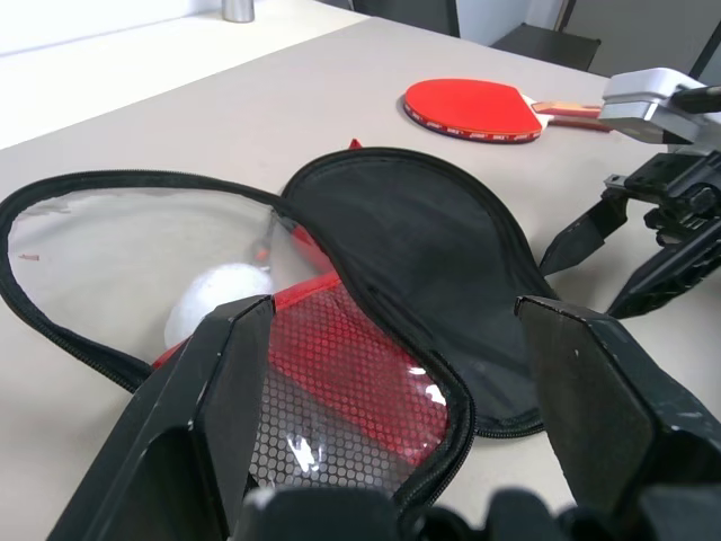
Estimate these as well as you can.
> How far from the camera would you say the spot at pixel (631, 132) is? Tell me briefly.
It's 9.4 in away.
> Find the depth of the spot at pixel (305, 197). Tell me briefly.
About 13.2 in.
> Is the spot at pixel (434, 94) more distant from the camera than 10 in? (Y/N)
Y
